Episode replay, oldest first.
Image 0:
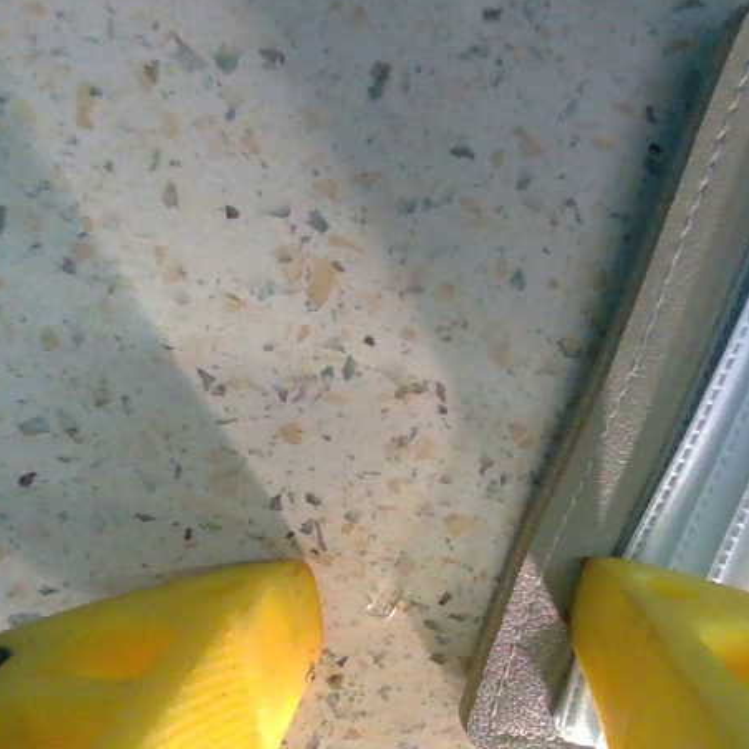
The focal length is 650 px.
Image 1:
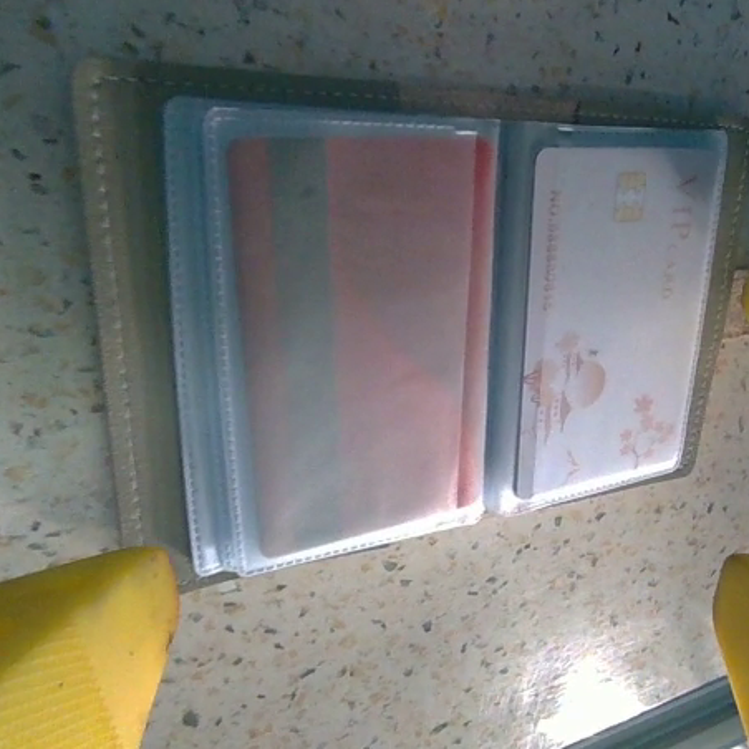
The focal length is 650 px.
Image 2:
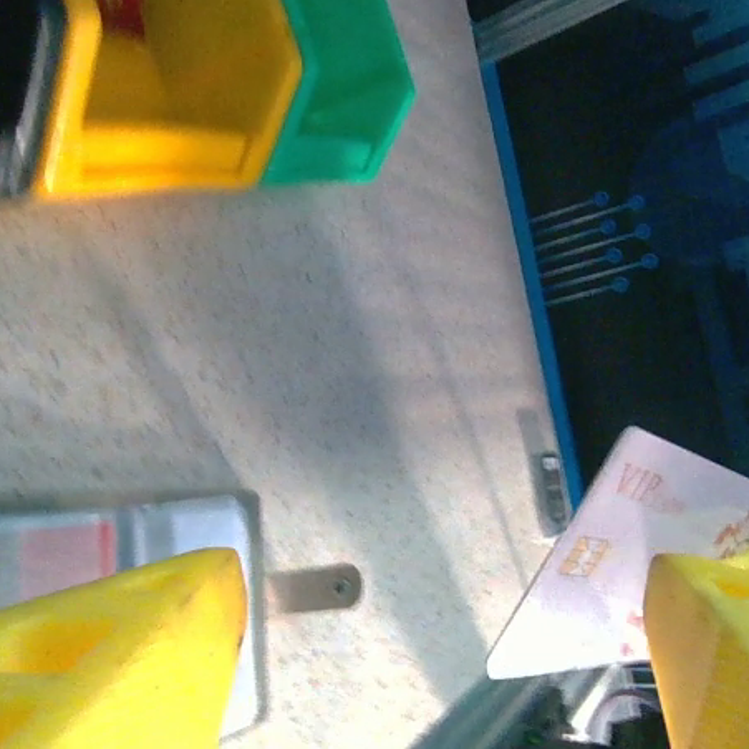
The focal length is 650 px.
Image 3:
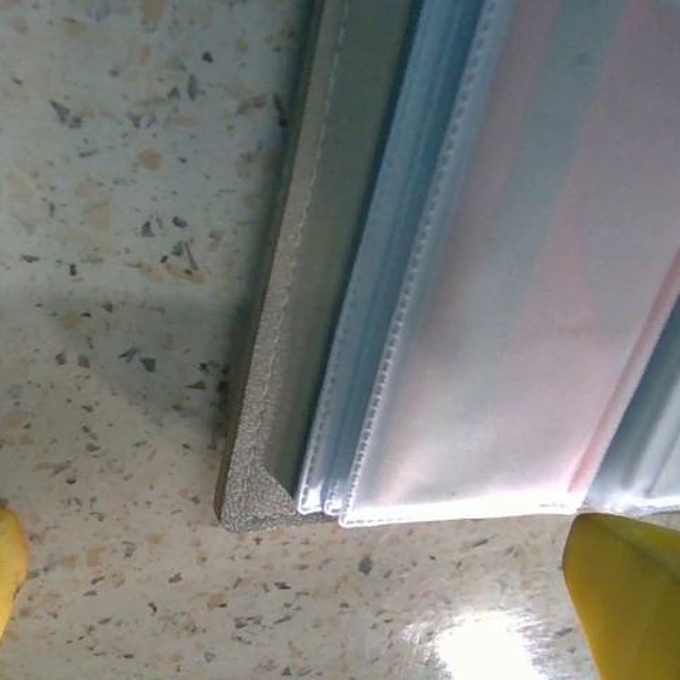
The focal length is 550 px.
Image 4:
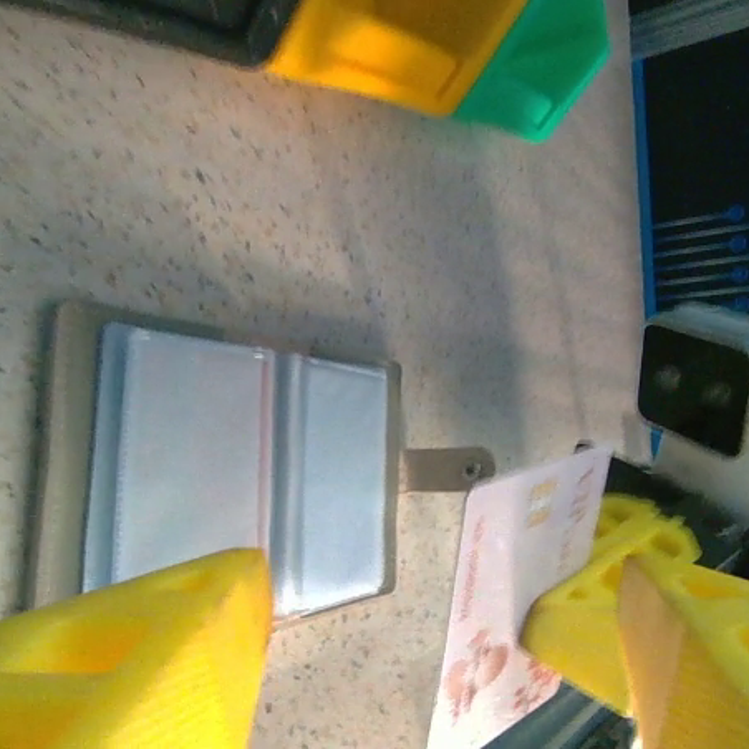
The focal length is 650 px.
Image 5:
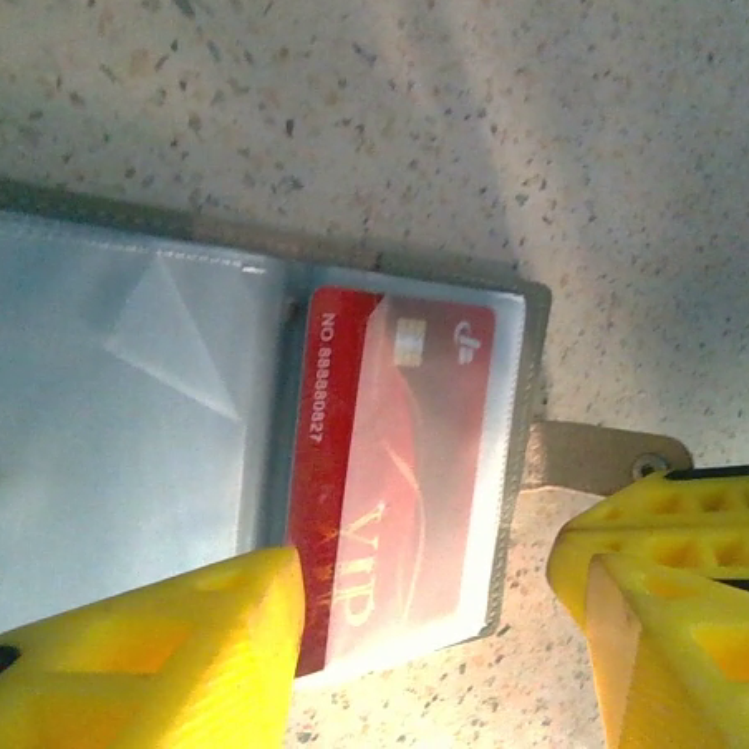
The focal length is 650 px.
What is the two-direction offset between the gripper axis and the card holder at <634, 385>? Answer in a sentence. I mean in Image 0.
The alignment correction needed for the card holder at <634, 385> in the gripper's frame is 2 cm right and 3 cm up.
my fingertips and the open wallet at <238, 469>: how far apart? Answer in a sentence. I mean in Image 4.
The separation between the fingertips and the open wallet at <238, 469> measures 14 cm.
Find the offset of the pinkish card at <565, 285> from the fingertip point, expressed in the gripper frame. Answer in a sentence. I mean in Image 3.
Relative to the jaws and in their own frame, the pinkish card at <565, 285> is 5 cm right, 4 cm up and 2 cm forward.
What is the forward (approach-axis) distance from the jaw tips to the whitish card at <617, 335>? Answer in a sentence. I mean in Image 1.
The forward distance from the fingertips along the tool axis to the whitish card at <617, 335> is 8 cm.
